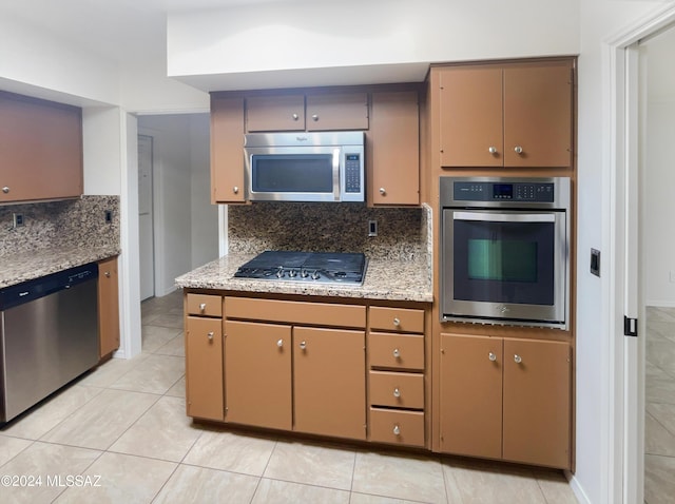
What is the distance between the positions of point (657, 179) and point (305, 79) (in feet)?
11.1

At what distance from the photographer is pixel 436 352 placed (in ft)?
6.52

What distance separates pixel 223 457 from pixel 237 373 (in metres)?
0.43

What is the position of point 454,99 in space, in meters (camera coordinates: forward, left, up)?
(1.89, -0.56, 0.73)

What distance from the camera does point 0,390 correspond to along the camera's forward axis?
2285 millimetres

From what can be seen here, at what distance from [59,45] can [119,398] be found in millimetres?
2368

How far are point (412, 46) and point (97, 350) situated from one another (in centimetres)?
305

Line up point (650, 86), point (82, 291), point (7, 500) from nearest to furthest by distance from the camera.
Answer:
1. point (7, 500)
2. point (82, 291)
3. point (650, 86)

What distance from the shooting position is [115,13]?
7.17ft

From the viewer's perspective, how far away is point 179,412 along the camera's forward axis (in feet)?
8.29

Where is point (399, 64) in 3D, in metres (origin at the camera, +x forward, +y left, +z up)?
(1.95, -0.31, 0.93)

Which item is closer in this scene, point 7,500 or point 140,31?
point 7,500

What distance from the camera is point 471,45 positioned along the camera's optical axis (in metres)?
1.84

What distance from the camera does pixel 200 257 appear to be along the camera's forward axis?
18.6ft

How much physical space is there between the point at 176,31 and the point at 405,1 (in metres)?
1.22

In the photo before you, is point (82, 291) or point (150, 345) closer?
point (82, 291)

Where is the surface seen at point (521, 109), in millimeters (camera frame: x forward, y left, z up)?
(1836, -860, 668)

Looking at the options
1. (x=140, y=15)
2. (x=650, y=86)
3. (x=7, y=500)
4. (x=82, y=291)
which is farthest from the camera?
(x=650, y=86)

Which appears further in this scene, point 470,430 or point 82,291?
point 82,291

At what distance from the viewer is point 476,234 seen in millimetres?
1905

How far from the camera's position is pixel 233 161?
2.50m

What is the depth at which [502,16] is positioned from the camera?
181 centimetres

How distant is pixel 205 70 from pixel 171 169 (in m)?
3.24
